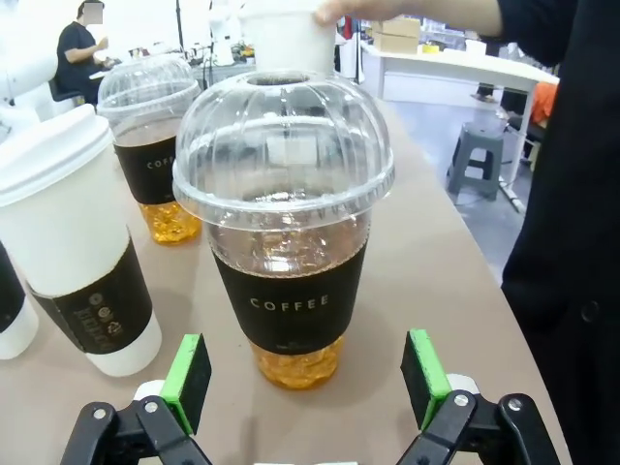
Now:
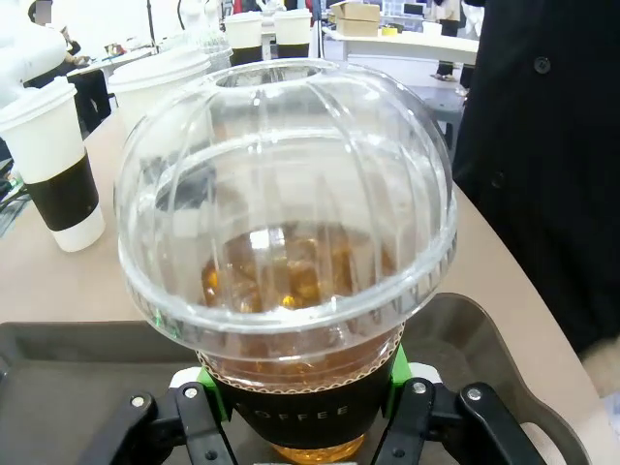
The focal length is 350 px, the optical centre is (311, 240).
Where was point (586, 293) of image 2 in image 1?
out of view
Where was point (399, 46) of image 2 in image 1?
[438, 66]
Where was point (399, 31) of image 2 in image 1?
[441, 49]
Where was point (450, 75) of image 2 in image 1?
[491, 95]
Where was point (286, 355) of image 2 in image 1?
moved
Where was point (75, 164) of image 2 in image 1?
out of view
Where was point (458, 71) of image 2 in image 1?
[499, 92]
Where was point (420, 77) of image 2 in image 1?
[459, 97]
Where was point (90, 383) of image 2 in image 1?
out of view
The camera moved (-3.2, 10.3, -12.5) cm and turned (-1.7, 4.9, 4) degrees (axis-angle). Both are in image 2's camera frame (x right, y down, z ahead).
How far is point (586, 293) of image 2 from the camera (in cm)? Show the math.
In image 1: out of view, so can't triangulate
Estimated depth: about 27.6 cm
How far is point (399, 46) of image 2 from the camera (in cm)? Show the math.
In image 1: (438, 66)
Lens distortion: too large to triangulate
Estimated depth: about 162.4 cm
